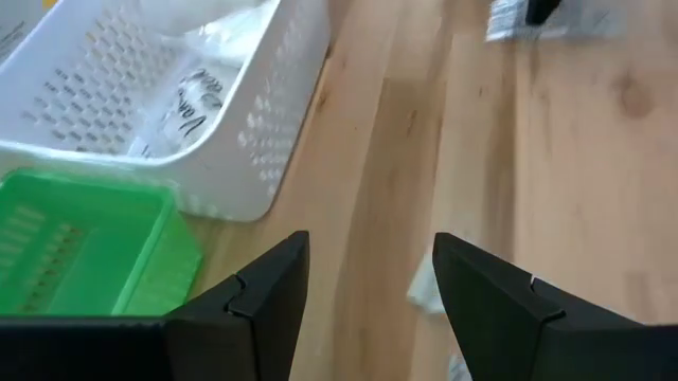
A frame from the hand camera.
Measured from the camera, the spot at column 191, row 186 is 0.159m away.
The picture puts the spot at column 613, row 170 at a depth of 0.187m.
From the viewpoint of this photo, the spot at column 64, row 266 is 0.216m away.
